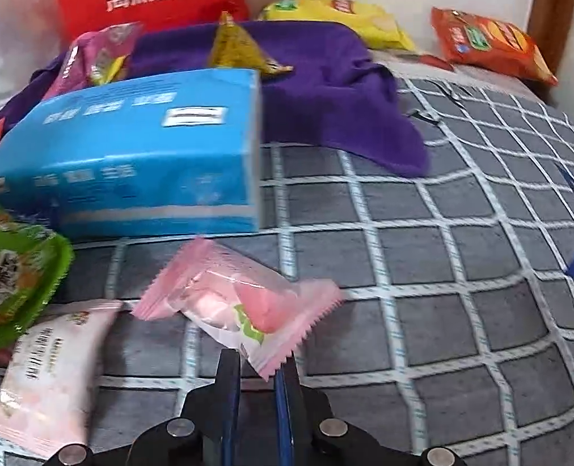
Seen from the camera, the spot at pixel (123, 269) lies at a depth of 6in.
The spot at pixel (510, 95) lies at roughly 12in from the camera.
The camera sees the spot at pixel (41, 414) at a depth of 4in.
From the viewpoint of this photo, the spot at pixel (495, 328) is 5in away.
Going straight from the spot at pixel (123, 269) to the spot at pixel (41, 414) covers 3in.
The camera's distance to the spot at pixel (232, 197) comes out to 6in.
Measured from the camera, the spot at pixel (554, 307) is 6in away.
